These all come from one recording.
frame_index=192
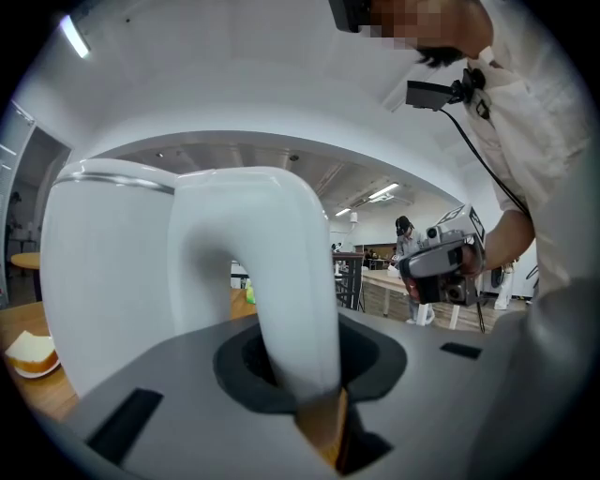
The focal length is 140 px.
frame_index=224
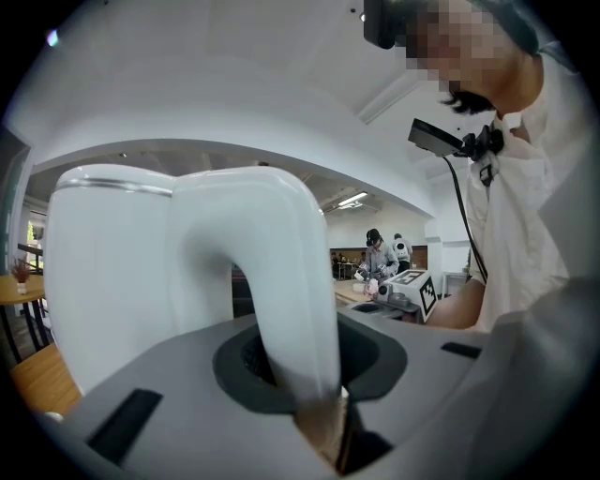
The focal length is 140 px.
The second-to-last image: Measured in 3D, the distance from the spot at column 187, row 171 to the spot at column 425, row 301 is 6.00 m.
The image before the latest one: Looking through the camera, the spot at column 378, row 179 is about 4.09 m away.
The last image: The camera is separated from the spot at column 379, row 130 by 2.08 m.
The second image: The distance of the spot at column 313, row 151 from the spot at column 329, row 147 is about 0.28 m.
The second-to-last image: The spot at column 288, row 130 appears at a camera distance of 1.28 m.
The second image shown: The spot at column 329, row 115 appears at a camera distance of 1.63 m.
